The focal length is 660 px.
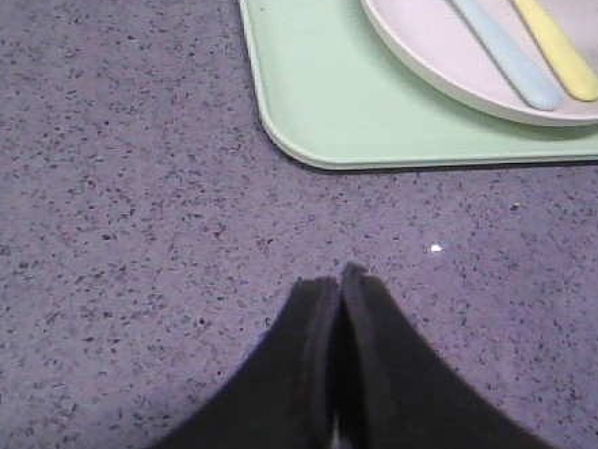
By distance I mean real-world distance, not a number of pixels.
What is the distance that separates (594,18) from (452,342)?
10.27 inches

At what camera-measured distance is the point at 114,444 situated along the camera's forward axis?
0.241 metres

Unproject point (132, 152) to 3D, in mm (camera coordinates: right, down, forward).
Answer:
(-75, -33, 305)

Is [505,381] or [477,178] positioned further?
[477,178]

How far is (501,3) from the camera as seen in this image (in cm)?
41.0

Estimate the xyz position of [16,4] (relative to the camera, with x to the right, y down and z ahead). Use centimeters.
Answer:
(-14.3, -11.2, 34.1)

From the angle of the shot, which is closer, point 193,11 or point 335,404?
point 335,404

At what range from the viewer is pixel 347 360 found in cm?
10.6

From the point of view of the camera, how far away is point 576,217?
33.3 cm

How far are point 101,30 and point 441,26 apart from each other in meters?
0.191

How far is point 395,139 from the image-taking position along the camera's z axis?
0.335m

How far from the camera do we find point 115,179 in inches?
11.66

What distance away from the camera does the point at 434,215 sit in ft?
1.043

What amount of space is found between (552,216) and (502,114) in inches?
2.27

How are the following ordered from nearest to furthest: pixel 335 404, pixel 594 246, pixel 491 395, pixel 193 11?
pixel 335 404, pixel 491 395, pixel 594 246, pixel 193 11

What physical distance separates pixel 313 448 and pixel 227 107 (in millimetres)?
270

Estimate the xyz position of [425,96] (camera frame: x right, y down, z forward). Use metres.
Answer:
(0.069, -0.070, 0.357)

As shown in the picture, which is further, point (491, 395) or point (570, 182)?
point (570, 182)

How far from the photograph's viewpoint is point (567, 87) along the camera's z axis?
0.369m

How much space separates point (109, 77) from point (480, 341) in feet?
0.698

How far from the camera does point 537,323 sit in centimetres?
29.6

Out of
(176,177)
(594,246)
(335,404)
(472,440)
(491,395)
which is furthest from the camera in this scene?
(594,246)

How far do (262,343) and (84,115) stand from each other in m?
0.244
